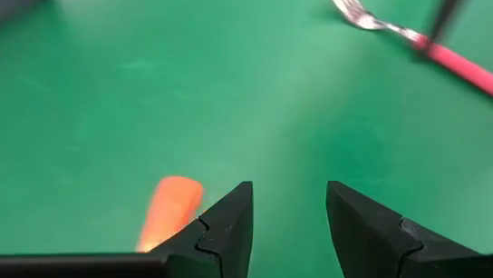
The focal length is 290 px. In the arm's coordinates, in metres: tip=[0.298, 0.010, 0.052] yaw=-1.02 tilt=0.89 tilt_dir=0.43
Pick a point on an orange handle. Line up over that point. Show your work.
Orange handle: at (169, 208)
Where the gripper would land: (268, 232)
Gap right in the image ≈ -0.053 m
Gap up in the image ≈ 0.010 m
Image right, in the arm's axes = (cos(yaw), sin(yaw)) = (cos(-1.02), sin(-1.02)) = (0.523, -0.852)
Image up, in the arm's axes = (-sin(yaw), cos(yaw)) = (0.852, 0.523)
Move = gap right × image right + gap up × image up = -0.053 × (0.523, -0.852) + 0.010 × (0.852, 0.523) = (-0.019, 0.050) m
Goal = tip + move = (0.298, 0.010) + (-0.019, 0.050) = (0.279, 0.060) m
Length of the move = √((-0.019)² + 0.050²) = 0.053 m
Lined up already (within 0.02 m)? 0.053 ≥ 0.02, so no
